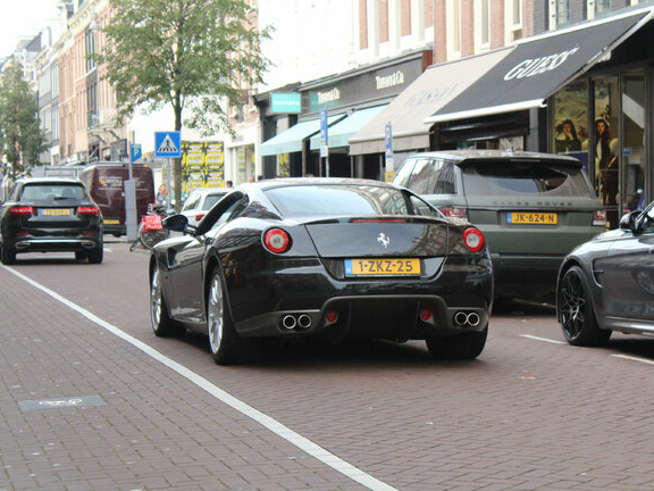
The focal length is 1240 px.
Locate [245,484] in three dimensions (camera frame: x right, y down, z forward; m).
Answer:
(-0.35, 1.03, 5.39)

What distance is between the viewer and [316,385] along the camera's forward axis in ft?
26.9

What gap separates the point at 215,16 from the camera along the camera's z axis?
37411 millimetres

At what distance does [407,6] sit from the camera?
3317 cm

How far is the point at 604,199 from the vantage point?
22903 millimetres

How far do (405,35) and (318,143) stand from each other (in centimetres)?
493

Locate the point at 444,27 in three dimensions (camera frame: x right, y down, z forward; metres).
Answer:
(2.88, -5.33, 30.47)

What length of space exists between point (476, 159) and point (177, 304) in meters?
4.02

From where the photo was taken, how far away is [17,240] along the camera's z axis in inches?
952

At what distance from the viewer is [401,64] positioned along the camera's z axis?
107 feet

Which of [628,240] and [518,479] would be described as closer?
[518,479]

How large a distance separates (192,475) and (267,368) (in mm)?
3443

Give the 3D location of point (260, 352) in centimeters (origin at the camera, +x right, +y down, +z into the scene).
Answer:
(-49, 78, 911)

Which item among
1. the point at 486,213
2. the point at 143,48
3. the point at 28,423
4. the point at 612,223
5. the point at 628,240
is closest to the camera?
the point at 28,423

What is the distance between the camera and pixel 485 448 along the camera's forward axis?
6141mm

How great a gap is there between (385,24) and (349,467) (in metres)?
29.8

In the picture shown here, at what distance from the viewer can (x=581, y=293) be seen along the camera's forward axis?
10.6 metres

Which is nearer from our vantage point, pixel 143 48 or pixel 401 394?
pixel 401 394

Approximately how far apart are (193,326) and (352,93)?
26.8 m

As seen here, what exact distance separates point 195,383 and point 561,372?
104 inches

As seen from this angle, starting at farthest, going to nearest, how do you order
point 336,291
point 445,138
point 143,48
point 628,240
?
1. point 143,48
2. point 445,138
3. point 628,240
4. point 336,291

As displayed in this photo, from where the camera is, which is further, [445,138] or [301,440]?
[445,138]

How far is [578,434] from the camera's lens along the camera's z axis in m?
6.49
